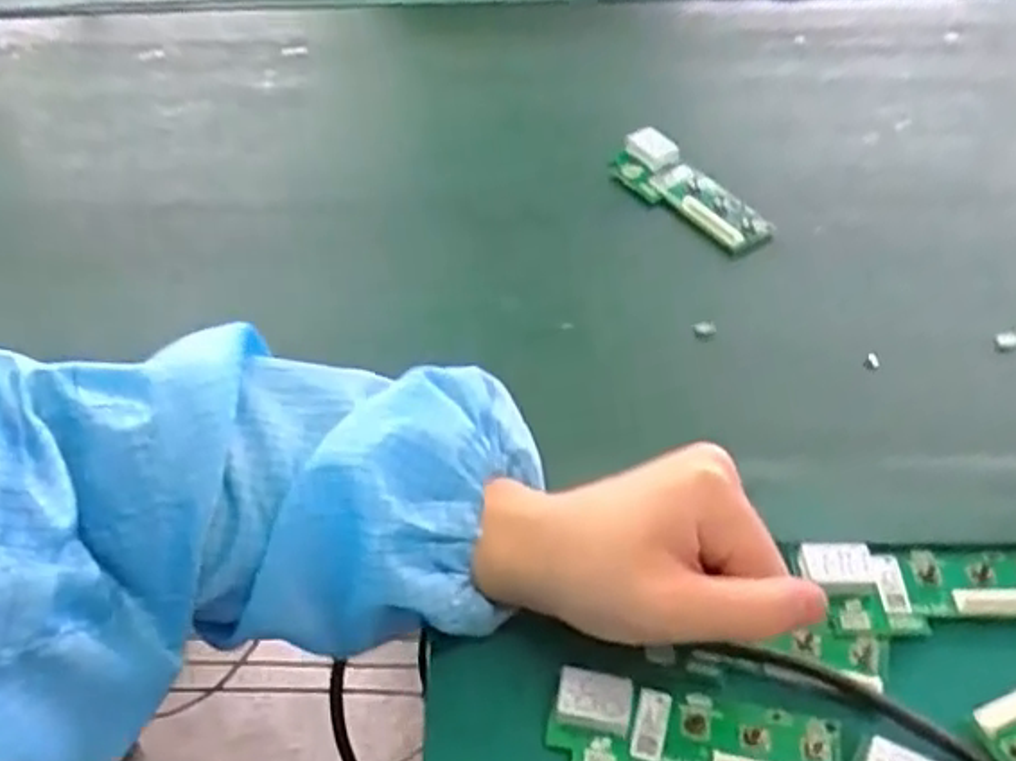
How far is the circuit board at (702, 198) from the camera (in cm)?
54.7
